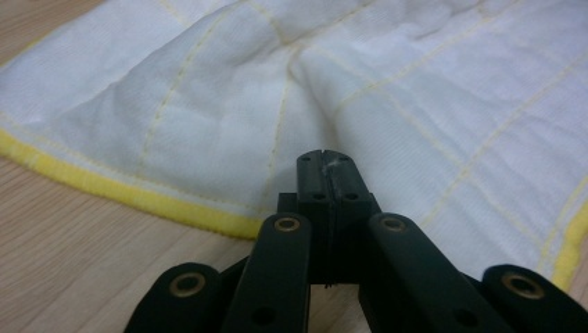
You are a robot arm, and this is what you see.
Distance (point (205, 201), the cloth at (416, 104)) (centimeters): 9.1
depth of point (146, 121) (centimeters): 10.2
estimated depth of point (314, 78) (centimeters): 12.4
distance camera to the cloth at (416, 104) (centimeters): 12.3
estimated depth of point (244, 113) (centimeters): 11.5
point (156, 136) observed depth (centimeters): 10.0
